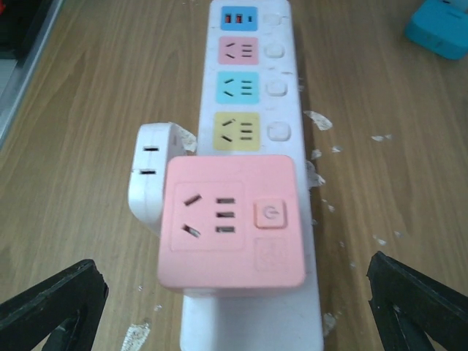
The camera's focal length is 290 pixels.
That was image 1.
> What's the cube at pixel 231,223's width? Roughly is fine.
58 millimetres.
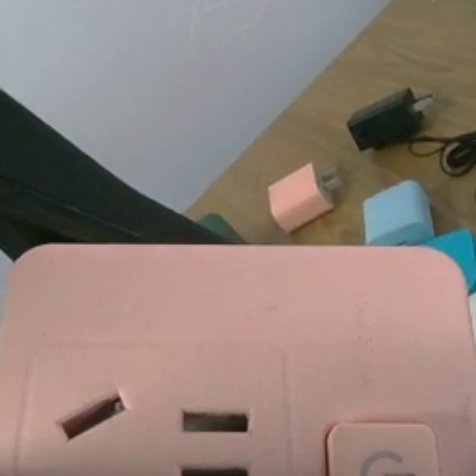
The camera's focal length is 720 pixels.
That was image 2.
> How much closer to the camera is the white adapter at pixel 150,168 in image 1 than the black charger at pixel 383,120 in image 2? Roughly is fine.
406 millimetres.
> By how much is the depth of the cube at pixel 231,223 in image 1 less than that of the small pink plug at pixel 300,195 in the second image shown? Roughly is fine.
429 millimetres.
